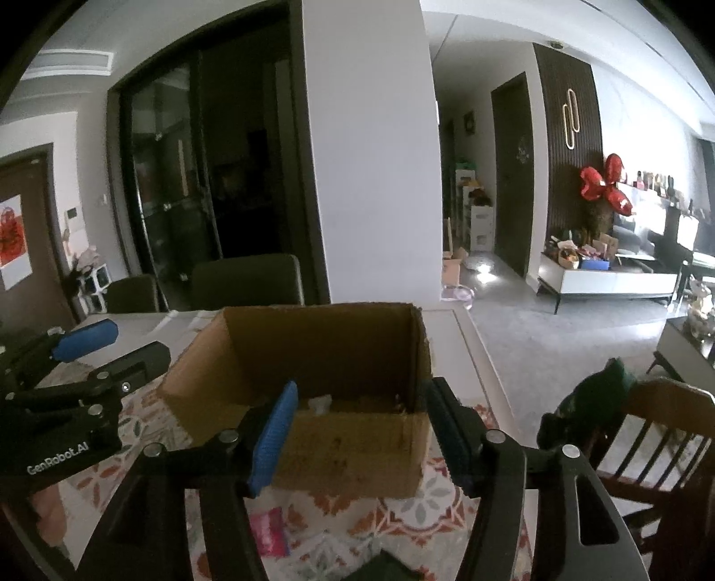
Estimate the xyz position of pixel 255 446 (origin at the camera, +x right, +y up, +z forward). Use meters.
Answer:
(-0.033, -0.043, 0.073)

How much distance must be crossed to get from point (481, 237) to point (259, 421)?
11.593 ft

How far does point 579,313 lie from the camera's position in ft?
5.800

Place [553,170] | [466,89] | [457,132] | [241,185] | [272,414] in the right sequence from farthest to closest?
[457,132] → [466,89] → [553,170] → [241,185] → [272,414]

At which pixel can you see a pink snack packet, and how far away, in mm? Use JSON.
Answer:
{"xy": [268, 532], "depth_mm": 182}

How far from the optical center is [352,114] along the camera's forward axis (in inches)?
40.48

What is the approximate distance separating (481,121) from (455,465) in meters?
4.020

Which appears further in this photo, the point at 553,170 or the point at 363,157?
the point at 553,170

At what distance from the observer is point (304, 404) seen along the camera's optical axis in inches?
13.80

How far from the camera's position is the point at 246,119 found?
1192 mm

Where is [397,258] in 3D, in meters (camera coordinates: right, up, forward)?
(0.176, 0.242, 1.350)

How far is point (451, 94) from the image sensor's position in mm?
2890

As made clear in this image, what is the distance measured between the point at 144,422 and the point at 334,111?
4.308 ft

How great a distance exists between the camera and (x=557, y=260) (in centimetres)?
171.1

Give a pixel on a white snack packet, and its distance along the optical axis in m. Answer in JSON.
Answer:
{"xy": [320, 405], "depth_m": 0.337}

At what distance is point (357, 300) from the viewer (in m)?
1.469

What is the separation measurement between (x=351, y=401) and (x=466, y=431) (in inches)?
11.11

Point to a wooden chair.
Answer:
(648, 429)

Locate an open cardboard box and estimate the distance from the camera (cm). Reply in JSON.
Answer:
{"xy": [358, 452], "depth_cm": 17.9}

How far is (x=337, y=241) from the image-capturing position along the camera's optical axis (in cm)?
132.6

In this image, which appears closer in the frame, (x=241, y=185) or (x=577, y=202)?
(x=241, y=185)
